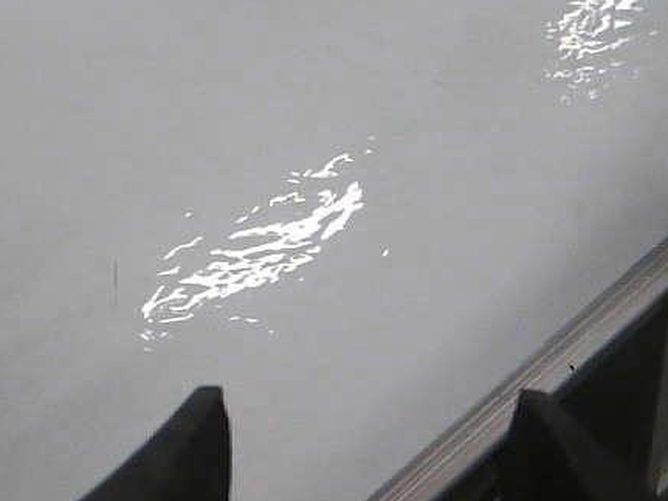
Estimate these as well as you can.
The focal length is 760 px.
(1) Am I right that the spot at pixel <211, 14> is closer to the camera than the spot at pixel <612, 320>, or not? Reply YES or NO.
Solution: YES
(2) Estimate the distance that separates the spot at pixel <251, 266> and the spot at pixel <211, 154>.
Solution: approximately 4.5 centimeters
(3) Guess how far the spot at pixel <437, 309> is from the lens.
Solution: approximately 31.7 centimeters
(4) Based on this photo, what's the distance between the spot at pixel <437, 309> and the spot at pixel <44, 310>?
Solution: approximately 15.0 centimeters
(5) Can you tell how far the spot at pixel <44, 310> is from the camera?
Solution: approximately 26.7 centimeters
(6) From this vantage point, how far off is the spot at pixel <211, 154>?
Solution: approximately 28.7 centimeters
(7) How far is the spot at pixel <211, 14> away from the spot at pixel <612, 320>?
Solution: approximately 21.5 centimeters
